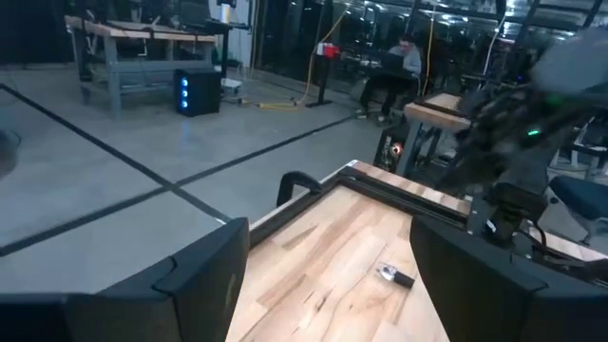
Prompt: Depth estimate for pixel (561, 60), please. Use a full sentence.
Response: In this image, the depth of pixel (561, 60) is roughly 33cm.

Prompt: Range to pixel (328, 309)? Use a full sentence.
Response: Pixel (328, 309) appears at a camera distance of 43cm.

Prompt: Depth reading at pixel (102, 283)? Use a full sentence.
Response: Measured from the camera, pixel (102, 283) is 142cm away.

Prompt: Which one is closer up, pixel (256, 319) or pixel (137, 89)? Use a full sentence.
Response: Of pixel (137, 89) and pixel (256, 319), the one nearer the lens is pixel (256, 319).

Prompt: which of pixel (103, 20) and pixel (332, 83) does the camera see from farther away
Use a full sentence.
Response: Between pixel (103, 20) and pixel (332, 83), the greater distance from the camera belongs to pixel (332, 83).

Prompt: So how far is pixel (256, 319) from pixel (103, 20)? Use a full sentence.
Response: Pixel (256, 319) and pixel (103, 20) are 385cm apart.

